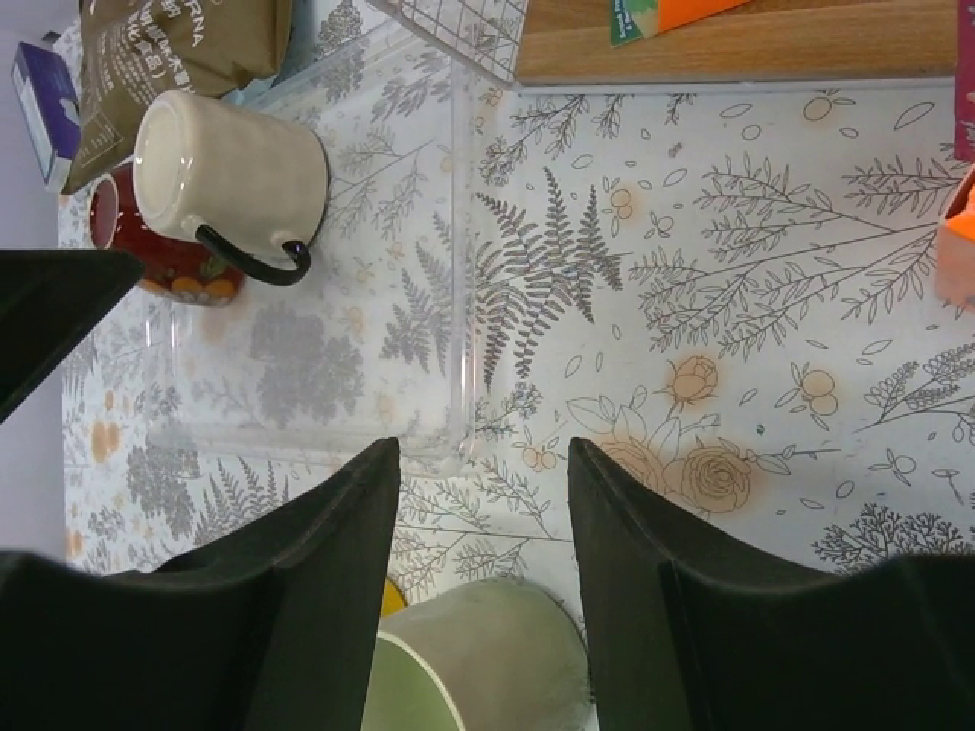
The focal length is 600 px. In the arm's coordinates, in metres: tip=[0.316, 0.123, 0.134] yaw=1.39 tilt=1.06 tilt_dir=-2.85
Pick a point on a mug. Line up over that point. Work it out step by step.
Mug: pixel (232, 178)
Spot straight below the gripper: (674, 422)
Offset right in the picture ≈ -0.224 m
Offset up in the picture ≈ 0.129 m
Picture right, in the arm's axes = (cos(yaw), sin(yaw)) = (cos(1.39), sin(1.39)) = (0.180, 0.984)
Picture up, in the arm's axes = (-sin(yaw), cos(yaw)) = (-0.984, 0.180)
Move = offset right · picture right + offset up · picture up = -0.224 · (0.180, 0.984) + 0.129 · (-0.984, 0.180) = (-0.167, -0.197) m
New position = tip + move = (0.316, 0.123) + (-0.167, -0.197) = (0.149, -0.074) m
Length of the move = √((-0.167)² + (-0.197)²) = 0.258 m
Already lined up (within 0.02 m)? 0.258 ≥ 0.02, so no
